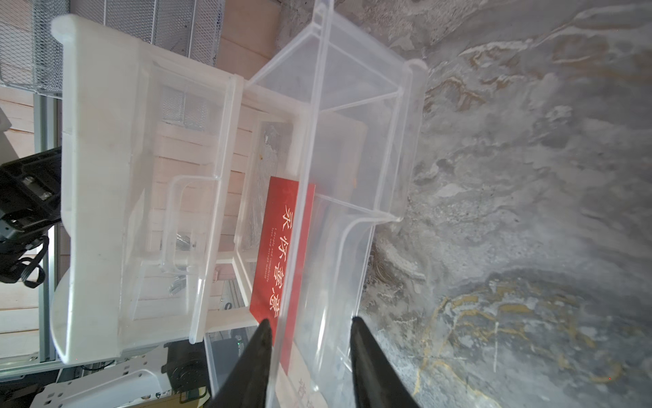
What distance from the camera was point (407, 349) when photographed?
0.592 feet

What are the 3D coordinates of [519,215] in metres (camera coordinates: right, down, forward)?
(0.117, 0.008, 0.129)

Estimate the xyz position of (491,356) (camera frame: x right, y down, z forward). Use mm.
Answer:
(105, 85, 133)

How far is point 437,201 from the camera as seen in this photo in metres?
0.171

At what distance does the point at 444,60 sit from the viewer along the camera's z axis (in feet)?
0.580

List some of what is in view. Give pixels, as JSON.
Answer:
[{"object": "red postcard", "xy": [282, 247]}]

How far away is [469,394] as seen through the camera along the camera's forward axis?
14.1cm

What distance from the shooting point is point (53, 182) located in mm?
242

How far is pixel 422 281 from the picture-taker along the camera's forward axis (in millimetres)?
176

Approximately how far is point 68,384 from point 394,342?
53.8 centimetres

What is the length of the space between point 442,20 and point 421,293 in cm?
20.1

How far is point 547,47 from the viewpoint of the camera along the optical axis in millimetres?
125

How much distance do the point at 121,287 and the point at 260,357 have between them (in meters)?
0.167

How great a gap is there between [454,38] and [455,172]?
0.096m

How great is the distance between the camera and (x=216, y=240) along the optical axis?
0.198 meters

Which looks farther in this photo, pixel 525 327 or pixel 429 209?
pixel 429 209

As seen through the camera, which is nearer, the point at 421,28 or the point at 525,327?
the point at 525,327
